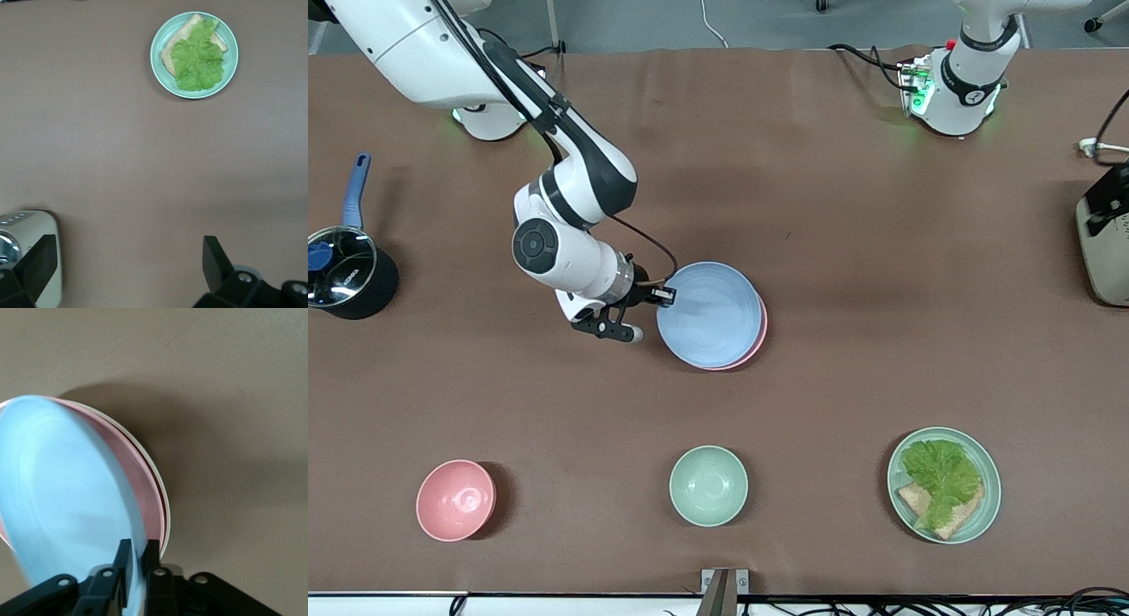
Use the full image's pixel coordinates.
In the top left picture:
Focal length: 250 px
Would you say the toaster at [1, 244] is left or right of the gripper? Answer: My answer: left.
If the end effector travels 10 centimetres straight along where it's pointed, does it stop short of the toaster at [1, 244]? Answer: Yes
